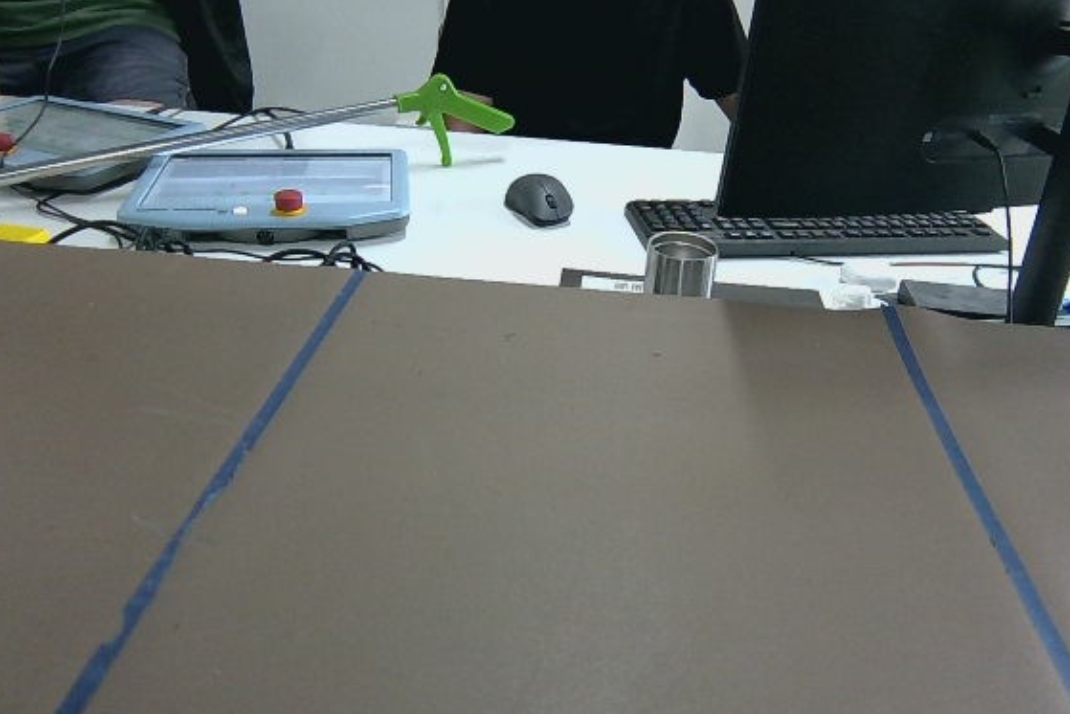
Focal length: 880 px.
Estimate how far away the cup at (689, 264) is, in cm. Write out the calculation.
True size: about 5.4 cm
Endpoints: (646, 264), (714, 264)
Size in pixels = 714 - 646 = 68 px
Depth = focal length * true size / size in pixels = 880 * 5.4 / 68 = 69.9 cm
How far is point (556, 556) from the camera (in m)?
0.419
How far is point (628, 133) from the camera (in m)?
1.469
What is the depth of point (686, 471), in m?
0.483
